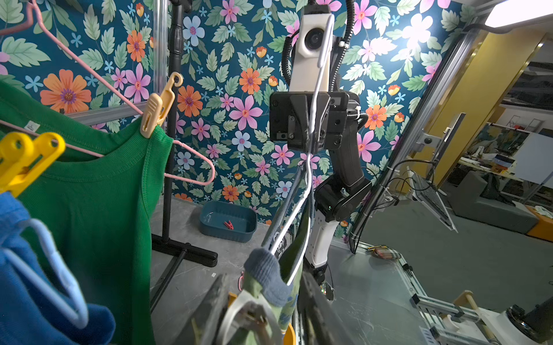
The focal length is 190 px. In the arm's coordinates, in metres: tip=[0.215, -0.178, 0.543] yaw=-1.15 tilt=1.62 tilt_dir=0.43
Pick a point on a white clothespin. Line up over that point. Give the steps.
White clothespin: at (248, 316)
Going straight down, the gripper lands at: (267, 282)
Gap right in the picture ≈ -0.009 m
Gap up in the picture ≈ -0.021 m
Picture right, in the arm's axes = (cos(yaw), sin(yaw)) = (cos(-1.15), sin(-1.15)) = (0.408, -0.913)
Picture up, in the arm's axes = (-sin(yaw), cos(yaw)) = (0.913, 0.408)
Move = gap right × picture right + gap up × picture up = -0.009 × (0.408, -0.913) + (-0.021) × (0.913, 0.408) = (-0.023, 0.000) m
Goal = tip + move = (0.215, -0.178) + (-0.023, 0.000) = (0.192, -0.178) m
Length of the move = √((-0.023)² + 0.000²) = 0.023 m
Lined up already (within 0.02 m)? 0.023 ≥ 0.02, so no
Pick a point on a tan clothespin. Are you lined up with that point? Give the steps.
Tan clothespin: at (157, 110)
Going straight down, the gripper lands at: (267, 282)
Gap right in the picture ≈ -0.123 m
Gap up in the picture ≈ 0.145 m
Picture right, in the arm's axes = (cos(yaw), sin(yaw)) = (cos(-1.15), sin(-1.15)) = (0.408, -0.913)
Picture up, in the arm's axes = (-sin(yaw), cos(yaw)) = (0.913, 0.408)
Move = gap right × picture right + gap up × picture up = -0.123 × (0.408, -0.913) + 0.145 × (0.913, 0.408) = (0.082, 0.171) m
Goal = tip + move = (0.215, -0.178) + (0.082, 0.171) = (0.297, -0.007) m
Length of the move = √(0.082² + 0.171²) = 0.190 m
Lined up (within 0.02 m)? 0.190 ≥ 0.02, so no
